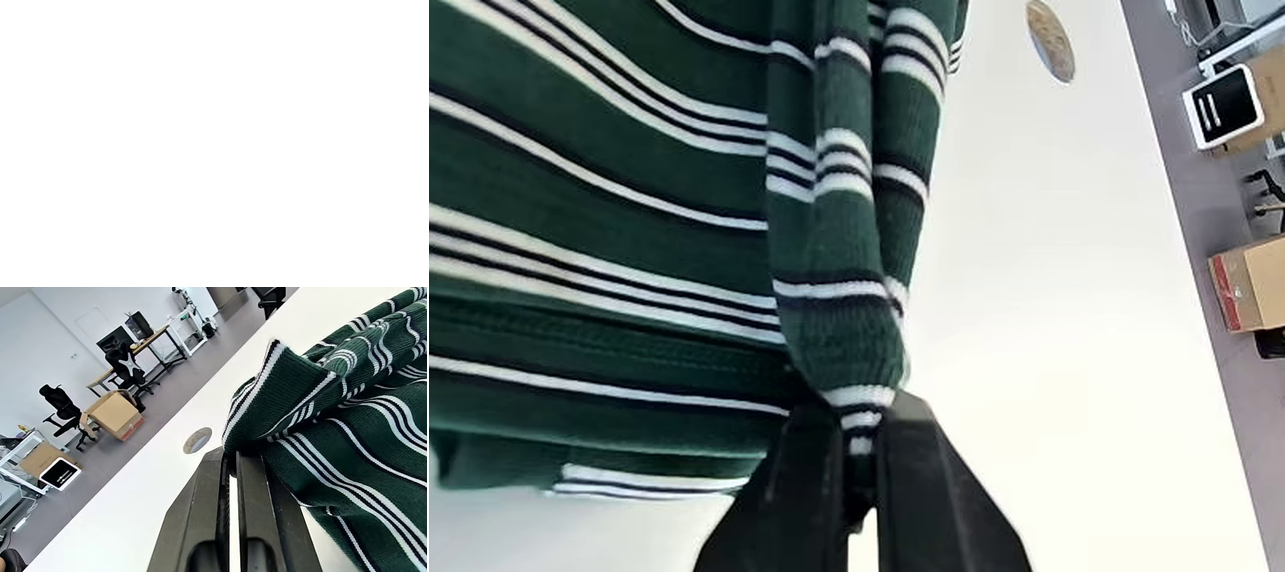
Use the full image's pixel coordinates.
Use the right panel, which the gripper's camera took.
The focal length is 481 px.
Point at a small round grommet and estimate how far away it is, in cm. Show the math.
Pixel: (1052, 39)
Opposite edges: (1030, 0), (1071, 81)
Size in pixels = sqrt((1071 - 1030)^2 + (81 - 0)^2) = 91 px
Physical size ≈ 5.2 cm
Depth = focal length * physical size / size in pixels = 481 * 5.2 / 91 = 27.5 cm
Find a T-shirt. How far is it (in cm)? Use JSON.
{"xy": [612, 163], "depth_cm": 11.6}
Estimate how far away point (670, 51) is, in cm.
12.6
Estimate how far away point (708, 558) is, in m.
0.061
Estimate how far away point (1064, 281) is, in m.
0.254
